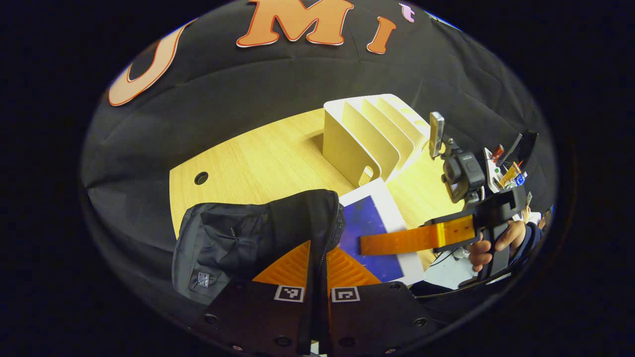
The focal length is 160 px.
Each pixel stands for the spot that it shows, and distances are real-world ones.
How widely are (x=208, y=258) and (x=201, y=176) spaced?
1.122 ft

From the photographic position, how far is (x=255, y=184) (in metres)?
0.44

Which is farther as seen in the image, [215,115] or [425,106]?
[425,106]

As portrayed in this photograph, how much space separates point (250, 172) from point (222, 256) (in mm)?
302

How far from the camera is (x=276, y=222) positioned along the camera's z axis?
0.940 feet

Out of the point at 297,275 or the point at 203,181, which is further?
the point at 203,181

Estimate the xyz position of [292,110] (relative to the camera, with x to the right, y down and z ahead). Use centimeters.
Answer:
(-9.9, -34.7, 61.0)

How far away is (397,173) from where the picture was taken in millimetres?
487

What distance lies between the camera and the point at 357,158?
1.228 feet

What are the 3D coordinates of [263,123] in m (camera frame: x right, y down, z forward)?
(-0.214, -0.274, 0.583)

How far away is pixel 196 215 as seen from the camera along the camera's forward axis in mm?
279

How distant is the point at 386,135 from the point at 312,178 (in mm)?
278

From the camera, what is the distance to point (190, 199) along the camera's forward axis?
388mm

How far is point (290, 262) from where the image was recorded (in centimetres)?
9.8

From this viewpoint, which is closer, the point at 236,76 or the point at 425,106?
the point at 236,76

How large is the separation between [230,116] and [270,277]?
1.873 ft

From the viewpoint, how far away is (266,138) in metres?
0.56

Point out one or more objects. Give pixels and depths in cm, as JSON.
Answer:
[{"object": "tabletop", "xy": [263, 158], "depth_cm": 50.1}]
